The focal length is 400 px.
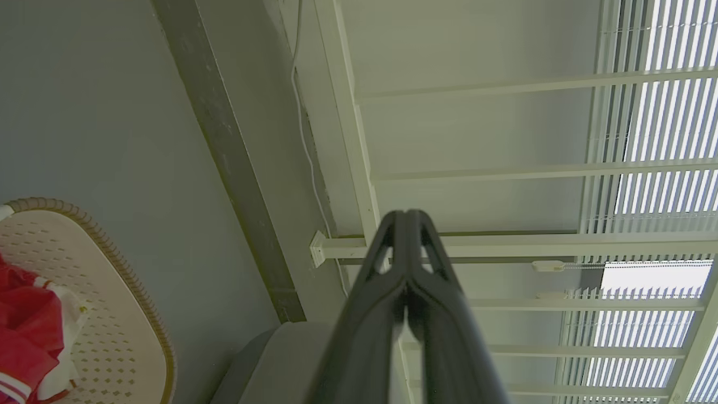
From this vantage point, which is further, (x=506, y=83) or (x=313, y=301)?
(x=313, y=301)

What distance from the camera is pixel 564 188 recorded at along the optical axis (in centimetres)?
97.9

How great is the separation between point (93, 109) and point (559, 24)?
0.903m

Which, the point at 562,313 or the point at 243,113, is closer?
the point at 243,113

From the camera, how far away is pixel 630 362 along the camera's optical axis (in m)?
1.075

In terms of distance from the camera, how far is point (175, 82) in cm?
68.4

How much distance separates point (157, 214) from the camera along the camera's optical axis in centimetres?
63.8

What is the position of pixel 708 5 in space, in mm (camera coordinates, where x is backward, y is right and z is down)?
(-684, 677, -383)

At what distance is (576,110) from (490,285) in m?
0.563

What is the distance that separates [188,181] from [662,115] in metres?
0.953

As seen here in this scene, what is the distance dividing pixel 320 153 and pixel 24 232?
0.794m

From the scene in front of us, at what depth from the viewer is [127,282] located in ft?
1.387

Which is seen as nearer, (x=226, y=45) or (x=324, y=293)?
(x=226, y=45)

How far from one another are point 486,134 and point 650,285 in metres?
0.585

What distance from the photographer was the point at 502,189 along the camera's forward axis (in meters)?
1.031

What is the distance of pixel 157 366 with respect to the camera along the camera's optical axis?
0.467m

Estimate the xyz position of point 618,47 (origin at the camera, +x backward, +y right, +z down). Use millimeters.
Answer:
(-767, 537, -323)

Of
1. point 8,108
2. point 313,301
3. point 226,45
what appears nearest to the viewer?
point 8,108

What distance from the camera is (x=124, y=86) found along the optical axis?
58.5cm

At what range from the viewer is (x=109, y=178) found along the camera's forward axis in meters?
0.558

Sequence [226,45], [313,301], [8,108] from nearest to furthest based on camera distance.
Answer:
[8,108], [226,45], [313,301]

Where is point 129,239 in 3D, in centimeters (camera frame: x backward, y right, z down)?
(-58.8, -32.9, 5.3)

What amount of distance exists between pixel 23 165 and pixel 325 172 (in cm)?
75.5
